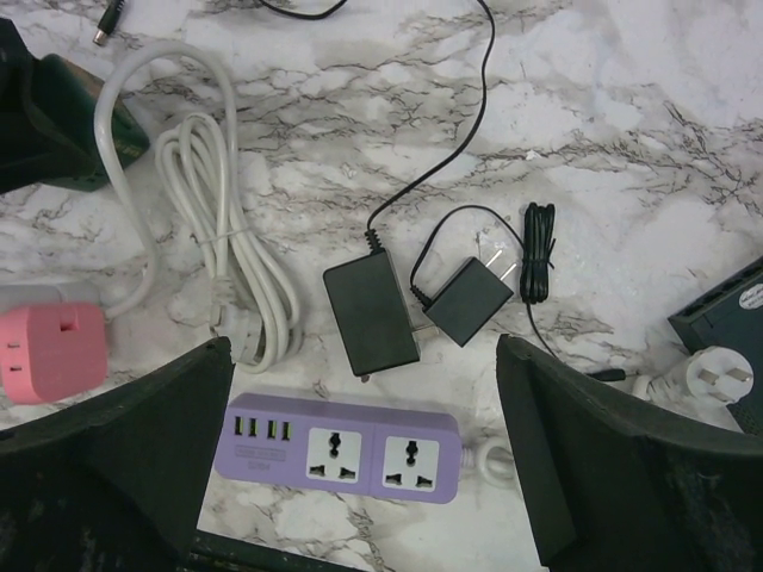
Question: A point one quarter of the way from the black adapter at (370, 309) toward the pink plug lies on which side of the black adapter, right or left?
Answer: Left.

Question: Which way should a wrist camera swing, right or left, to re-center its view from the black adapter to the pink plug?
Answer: Left.

